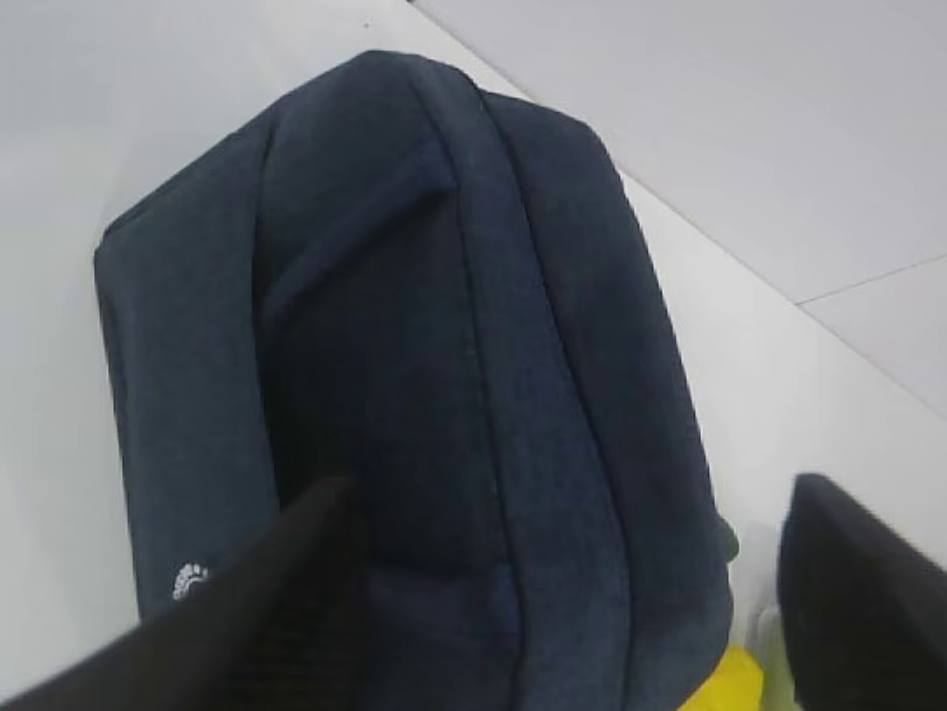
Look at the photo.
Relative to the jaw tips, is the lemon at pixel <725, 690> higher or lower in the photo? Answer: Lower
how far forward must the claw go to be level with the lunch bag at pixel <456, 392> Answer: Approx. 9 cm
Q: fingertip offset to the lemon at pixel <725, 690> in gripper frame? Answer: Right 9 cm, down 30 cm and forward 27 cm
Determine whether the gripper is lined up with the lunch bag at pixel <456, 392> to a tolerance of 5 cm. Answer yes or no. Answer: Yes
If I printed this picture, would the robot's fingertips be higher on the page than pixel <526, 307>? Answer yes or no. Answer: No
